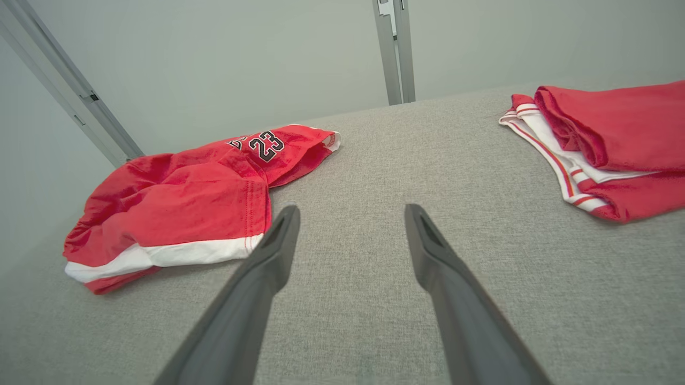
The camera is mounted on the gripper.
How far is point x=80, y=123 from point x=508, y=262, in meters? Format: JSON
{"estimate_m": 1.178}
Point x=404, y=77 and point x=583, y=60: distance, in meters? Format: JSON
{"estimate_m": 0.418}
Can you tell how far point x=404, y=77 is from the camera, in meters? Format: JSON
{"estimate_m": 0.702}
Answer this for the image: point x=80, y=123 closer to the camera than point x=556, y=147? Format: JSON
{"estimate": false}
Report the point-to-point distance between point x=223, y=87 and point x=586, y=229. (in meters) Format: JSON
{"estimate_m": 0.891}
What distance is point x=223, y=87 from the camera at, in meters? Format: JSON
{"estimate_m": 0.803}
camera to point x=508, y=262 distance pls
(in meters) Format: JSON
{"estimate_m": 0.185}
